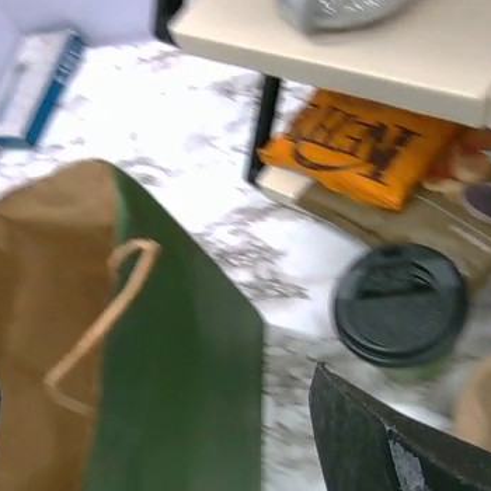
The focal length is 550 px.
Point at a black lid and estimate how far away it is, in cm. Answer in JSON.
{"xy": [400, 300], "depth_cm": 36.7}
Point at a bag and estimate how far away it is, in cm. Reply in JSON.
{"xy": [129, 444], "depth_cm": 29.3}
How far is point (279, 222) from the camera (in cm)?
57.1
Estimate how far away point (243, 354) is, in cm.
45.6
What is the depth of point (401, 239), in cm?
44.6
